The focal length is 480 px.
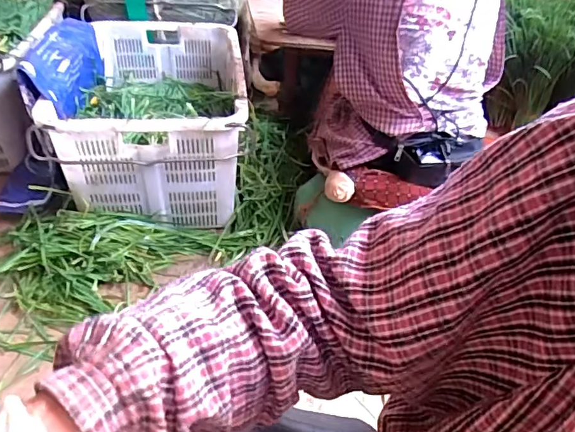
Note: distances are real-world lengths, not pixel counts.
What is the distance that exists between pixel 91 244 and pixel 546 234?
1.01 m

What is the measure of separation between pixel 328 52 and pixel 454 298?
1282 millimetres

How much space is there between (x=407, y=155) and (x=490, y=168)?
76.9 centimetres

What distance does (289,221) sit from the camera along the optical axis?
125.8 cm

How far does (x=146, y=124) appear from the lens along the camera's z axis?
1.01m

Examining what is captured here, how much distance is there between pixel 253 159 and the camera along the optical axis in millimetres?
1344

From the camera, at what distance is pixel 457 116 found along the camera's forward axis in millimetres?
1044

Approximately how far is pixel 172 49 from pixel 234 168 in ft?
1.83

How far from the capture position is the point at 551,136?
0.25 m

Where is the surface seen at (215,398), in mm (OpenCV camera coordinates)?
(-42, 107, 287)

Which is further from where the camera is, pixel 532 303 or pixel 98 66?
pixel 98 66

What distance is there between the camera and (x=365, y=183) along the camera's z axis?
3.463 ft

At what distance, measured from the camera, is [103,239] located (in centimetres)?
109.8

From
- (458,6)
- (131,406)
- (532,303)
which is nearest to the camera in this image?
(131,406)

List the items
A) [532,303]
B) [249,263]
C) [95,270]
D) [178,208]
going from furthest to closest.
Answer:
[178,208] → [95,270] → [249,263] → [532,303]

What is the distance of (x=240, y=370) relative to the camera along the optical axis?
0.985 feet

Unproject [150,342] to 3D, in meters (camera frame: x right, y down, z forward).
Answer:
(-0.075, 0.069, 0.267)

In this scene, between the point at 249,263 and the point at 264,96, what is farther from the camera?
the point at 264,96

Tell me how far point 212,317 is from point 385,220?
13.8 centimetres

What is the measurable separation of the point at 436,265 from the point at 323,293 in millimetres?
82

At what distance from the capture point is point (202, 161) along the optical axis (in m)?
1.10

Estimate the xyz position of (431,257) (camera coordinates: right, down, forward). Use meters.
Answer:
(0.087, 0.025, 0.289)

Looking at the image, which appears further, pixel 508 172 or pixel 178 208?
pixel 178 208
